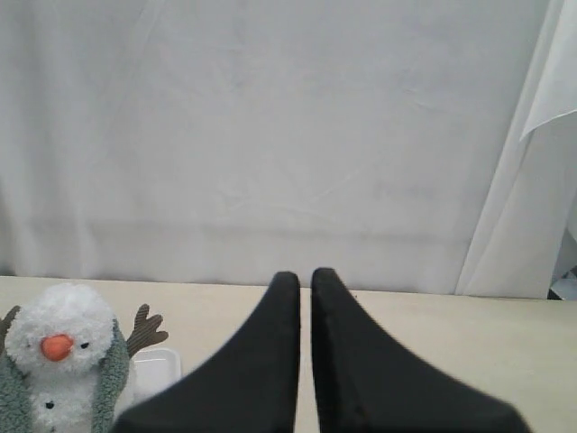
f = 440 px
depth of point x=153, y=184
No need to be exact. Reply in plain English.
Point x=153, y=184 is at a depth of 83 cm.
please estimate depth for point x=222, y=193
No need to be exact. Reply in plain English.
The distance between the lens and point x=222, y=193 is 83 cm.
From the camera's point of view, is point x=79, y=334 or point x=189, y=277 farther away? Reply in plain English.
Of point x=189, y=277 and point x=79, y=334, the more remote from the camera is point x=189, y=277.
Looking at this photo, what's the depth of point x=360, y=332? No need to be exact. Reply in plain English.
The photo places point x=360, y=332 at a depth of 8 cm.
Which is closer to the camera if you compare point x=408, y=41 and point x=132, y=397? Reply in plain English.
From the camera's viewpoint, the closer of point x=408, y=41 and point x=132, y=397 is point x=132, y=397.
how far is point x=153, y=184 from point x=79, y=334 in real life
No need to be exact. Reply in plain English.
Going straight from point x=79, y=334 to point x=153, y=184 covers 39 cm.
